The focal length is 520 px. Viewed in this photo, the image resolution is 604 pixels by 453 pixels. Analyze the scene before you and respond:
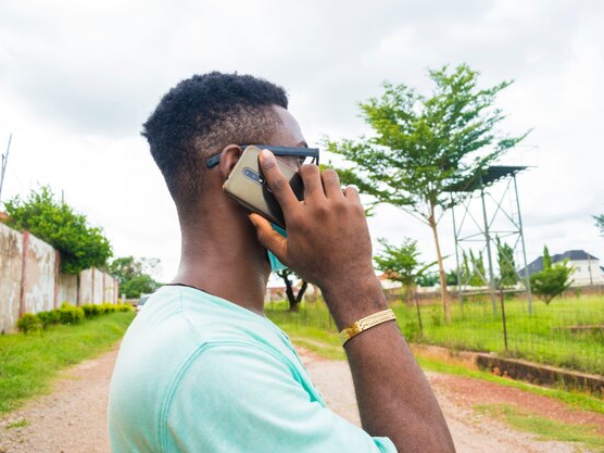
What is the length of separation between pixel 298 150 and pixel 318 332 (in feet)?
52.7

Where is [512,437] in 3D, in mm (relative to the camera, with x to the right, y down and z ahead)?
(2170, 2176, 5454)

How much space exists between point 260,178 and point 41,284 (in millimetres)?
20237

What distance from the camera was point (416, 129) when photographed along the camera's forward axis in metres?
17.0

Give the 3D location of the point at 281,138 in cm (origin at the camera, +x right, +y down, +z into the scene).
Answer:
(-5, -24, 141)

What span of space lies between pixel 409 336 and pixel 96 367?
23.7ft

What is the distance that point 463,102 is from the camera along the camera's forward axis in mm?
17282

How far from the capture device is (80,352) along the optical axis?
11825 mm

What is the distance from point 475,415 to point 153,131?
601 centimetres

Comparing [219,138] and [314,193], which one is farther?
[219,138]

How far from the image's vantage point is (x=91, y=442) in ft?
17.5

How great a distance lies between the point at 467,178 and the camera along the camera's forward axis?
1840 centimetres

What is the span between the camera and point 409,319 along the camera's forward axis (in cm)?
1555

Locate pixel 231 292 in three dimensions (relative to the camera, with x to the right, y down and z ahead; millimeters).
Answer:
(-166, 157, 1238)

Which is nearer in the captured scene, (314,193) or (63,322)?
(314,193)

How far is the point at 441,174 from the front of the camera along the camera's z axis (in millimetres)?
17392

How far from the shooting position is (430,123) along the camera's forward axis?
17493mm

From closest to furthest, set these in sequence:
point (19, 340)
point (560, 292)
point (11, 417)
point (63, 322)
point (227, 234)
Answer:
point (227, 234) < point (11, 417) < point (19, 340) < point (63, 322) < point (560, 292)

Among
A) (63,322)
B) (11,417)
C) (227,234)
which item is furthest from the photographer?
(63,322)

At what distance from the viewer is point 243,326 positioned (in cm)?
102

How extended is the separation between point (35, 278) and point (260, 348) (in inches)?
766

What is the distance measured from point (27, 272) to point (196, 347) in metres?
18.3

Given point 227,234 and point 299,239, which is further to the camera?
point 227,234
